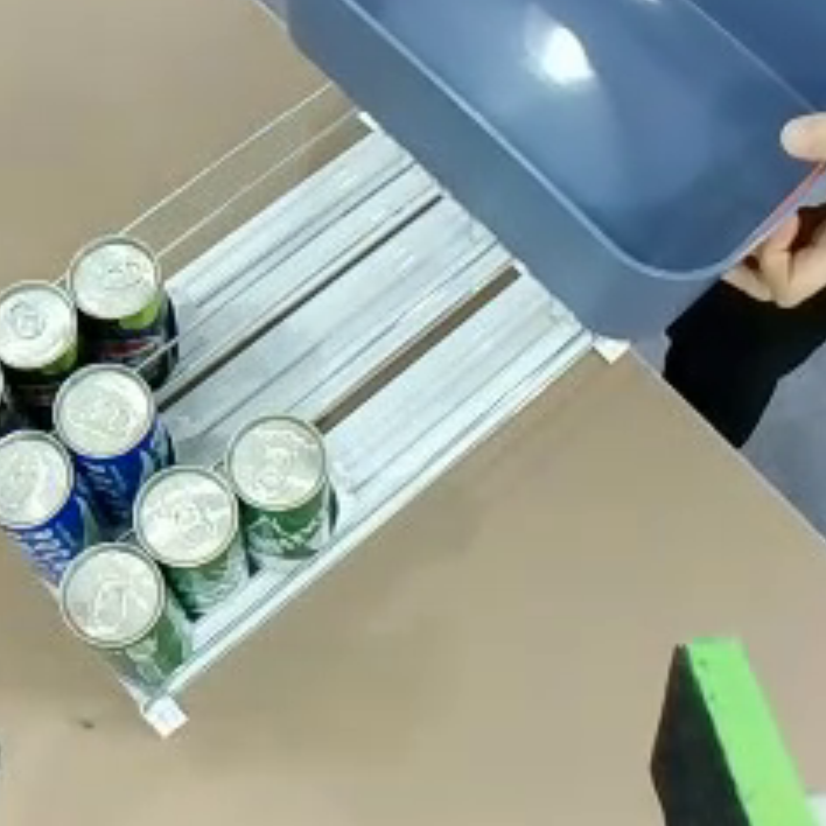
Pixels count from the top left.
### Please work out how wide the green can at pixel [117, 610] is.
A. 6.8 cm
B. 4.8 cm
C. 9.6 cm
B

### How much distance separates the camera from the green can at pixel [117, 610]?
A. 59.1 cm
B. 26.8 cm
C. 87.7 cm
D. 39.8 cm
A

